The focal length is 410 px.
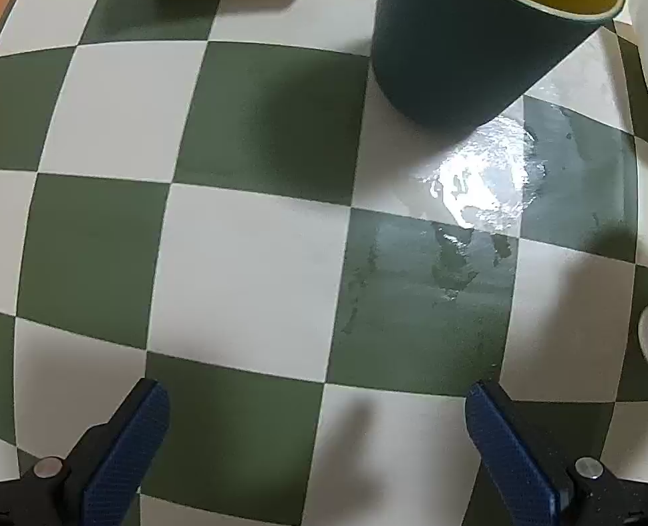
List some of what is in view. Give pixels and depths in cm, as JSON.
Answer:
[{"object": "table", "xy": [246, 242], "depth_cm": 16.9}]

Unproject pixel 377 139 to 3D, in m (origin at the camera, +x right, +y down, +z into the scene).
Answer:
(0.023, -0.054, 0.173)

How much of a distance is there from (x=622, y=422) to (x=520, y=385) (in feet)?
0.262

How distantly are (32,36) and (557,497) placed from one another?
0.308m

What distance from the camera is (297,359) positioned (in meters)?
0.167

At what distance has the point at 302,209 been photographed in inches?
6.70

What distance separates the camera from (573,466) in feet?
0.225

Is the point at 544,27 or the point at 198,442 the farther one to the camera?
the point at 198,442

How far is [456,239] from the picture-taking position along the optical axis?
6.75 inches

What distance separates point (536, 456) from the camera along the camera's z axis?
74 mm

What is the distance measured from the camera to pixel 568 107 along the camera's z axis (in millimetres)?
177

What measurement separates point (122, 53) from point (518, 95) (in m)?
0.186

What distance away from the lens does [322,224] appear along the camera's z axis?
0.170m

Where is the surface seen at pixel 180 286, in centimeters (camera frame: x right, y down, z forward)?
(-6.1, 1.0, 16.7)

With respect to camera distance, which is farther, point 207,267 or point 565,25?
point 207,267

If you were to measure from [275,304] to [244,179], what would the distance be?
55 mm

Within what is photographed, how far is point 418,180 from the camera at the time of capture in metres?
0.172
